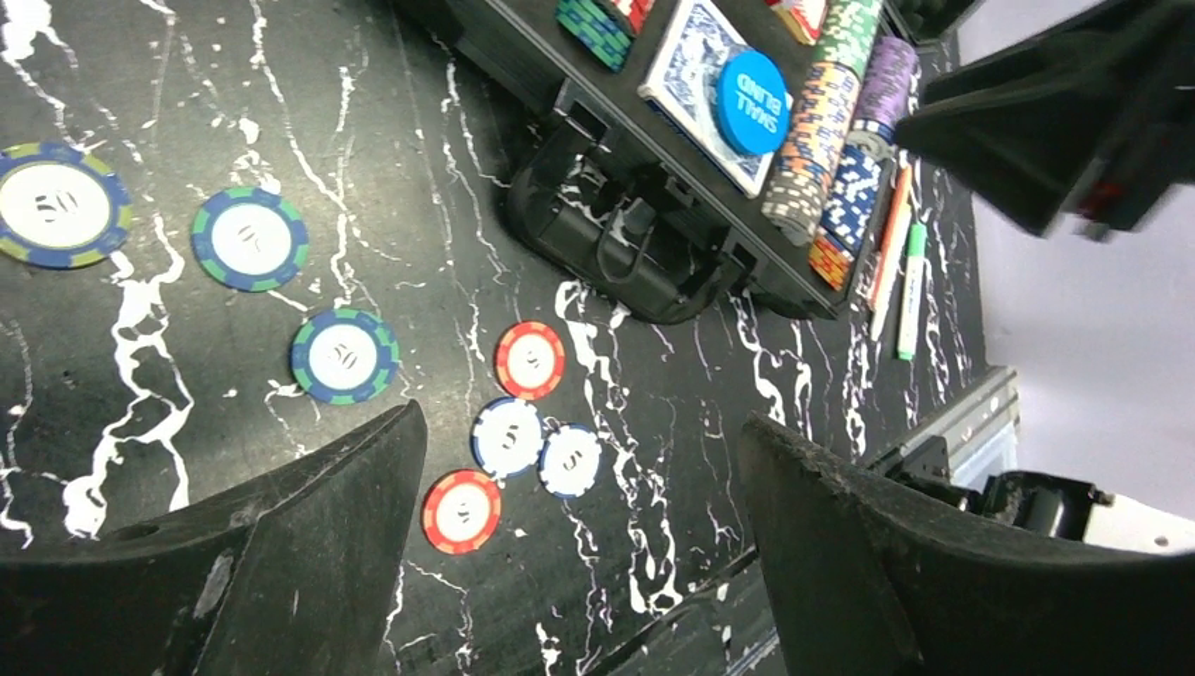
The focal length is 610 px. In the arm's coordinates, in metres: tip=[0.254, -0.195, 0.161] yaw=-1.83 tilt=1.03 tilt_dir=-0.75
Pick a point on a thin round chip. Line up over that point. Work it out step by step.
Thin round chip: pixel (345, 344)
Going straight down, the gripper lands at: (378, 380)
Error right in the image ≈ -0.014 m
Error up in the image ≈ 0.016 m
Image right, in the arm's axes = (cos(yaw), sin(yaw)) = (cos(-1.83), sin(-1.83)) = (-0.256, -0.967)
Image up, in the arm's axes = (-sin(yaw), cos(yaw)) = (0.967, -0.256)
Move = error right × image right + error up × image up = -0.014 × (-0.256, -0.967) + 0.016 × (0.967, -0.256) = (0.019, 0.009) m
Goal = tip + move = (0.254, -0.195) + (0.019, 0.009) = (0.273, -0.186) m
Distance to move = √(0.019² + 0.009²) = 0.021 m
Lined up already (within 0.02 m)? 0.021 ≥ 0.02, so no
